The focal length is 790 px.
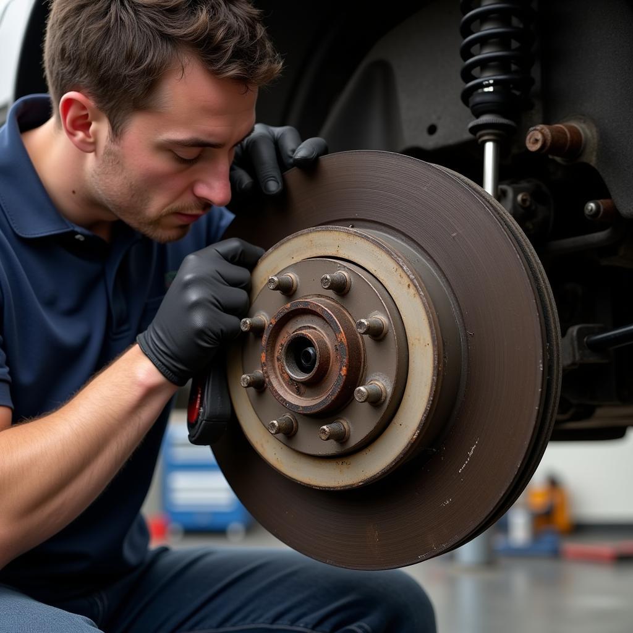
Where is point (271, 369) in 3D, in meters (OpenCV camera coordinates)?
(-0.05, 0.06, 0.92)

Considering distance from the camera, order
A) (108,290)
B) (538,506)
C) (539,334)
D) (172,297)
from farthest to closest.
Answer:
1. (538,506)
2. (108,290)
3. (172,297)
4. (539,334)

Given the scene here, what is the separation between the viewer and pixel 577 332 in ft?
3.43

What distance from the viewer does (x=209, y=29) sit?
100 cm

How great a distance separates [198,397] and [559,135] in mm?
555

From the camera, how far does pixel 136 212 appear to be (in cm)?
108

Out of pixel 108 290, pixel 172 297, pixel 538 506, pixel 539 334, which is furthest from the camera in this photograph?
pixel 538 506

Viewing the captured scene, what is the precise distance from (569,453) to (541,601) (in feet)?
8.72

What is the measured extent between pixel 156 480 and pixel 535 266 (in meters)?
5.38

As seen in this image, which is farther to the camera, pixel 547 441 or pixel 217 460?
pixel 217 460

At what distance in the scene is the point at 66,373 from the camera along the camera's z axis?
3.67 ft

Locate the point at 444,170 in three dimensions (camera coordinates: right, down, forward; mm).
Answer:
(143, -163, 884)

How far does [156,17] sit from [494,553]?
139 inches

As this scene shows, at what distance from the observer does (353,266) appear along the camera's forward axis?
0.88 m

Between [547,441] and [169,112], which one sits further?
[169,112]

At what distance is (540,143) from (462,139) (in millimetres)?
199

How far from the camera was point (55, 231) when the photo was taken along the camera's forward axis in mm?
1105

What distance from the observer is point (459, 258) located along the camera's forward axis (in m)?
0.86

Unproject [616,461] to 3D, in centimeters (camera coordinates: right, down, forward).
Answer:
(193, 93, 508)

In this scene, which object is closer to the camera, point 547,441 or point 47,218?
point 547,441

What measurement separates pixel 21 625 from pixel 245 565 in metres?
0.45

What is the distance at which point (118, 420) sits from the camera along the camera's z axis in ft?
3.08

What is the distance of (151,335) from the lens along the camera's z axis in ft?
3.17
